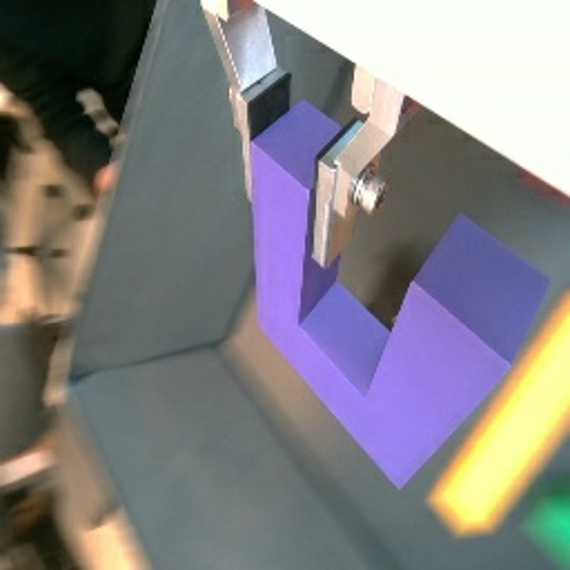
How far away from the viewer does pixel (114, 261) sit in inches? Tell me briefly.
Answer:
It's about 16.1 in away.
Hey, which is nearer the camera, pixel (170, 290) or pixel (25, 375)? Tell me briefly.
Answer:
That's pixel (170, 290).
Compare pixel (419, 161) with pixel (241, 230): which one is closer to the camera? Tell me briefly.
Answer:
Pixel (419, 161) is closer.
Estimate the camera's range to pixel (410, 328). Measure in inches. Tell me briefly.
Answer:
About 4.5 in from the camera.
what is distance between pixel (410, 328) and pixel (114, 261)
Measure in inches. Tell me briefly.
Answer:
14.9 in
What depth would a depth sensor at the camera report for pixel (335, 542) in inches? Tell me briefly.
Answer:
Looks like 16.5 in.
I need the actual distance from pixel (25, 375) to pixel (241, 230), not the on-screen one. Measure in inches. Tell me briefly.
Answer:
About 66.5 in.
